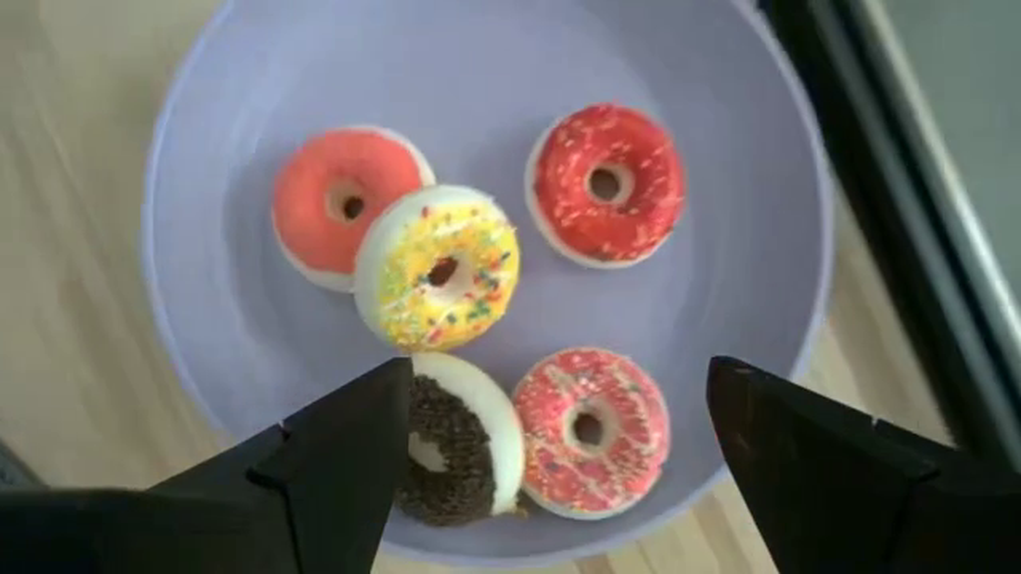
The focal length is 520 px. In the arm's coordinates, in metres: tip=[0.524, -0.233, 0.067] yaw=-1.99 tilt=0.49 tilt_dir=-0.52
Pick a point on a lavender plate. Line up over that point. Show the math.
Lavender plate: pixel (479, 72)
Going straight down, the gripper lands at: (547, 371)
Offset right in the image ≈ -0.022 m
Offset up in the image ≈ 0.096 m
Image right, in the arm's axes = (cos(yaw), sin(yaw)) = (cos(-1.99), sin(-1.99)) = (-0.407, -0.913)
Image up, in the arm's axes = (-sin(yaw), cos(yaw)) = (0.913, -0.407)
Move = offset right · image right + offset up · image up = -0.022 · (-0.407, -0.913) + 0.096 · (0.913, -0.407) = (0.097, -0.019) m
Target = tip + move = (0.524, -0.233) + (0.097, -0.019) = (0.621, -0.252) m
Length of the move = √(0.097² + (-0.019)²) = 0.099 m
Lined up to begin with (within 0.02 m)? 0.099 ≥ 0.02, so no
